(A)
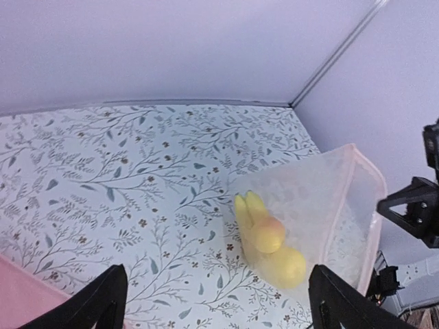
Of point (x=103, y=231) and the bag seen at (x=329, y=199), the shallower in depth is the bag seen at (x=329, y=199).
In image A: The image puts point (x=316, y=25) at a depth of 62 cm.
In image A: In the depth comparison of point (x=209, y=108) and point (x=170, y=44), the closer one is point (x=170, y=44).
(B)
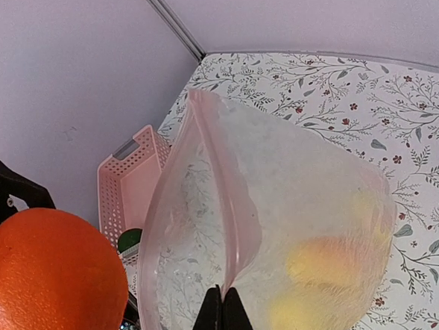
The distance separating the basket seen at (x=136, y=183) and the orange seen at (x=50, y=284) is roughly 62 cm.
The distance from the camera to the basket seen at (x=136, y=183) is 66 cm.
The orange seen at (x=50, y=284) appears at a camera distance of 7 cm.
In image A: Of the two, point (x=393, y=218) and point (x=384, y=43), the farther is point (x=384, y=43).
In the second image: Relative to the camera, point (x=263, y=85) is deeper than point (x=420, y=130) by 24 cm.
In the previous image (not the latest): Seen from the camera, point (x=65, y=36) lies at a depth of 37 cm.
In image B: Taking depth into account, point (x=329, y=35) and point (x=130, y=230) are 64 cm apart.
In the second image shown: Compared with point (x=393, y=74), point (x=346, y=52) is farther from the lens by 8 cm.
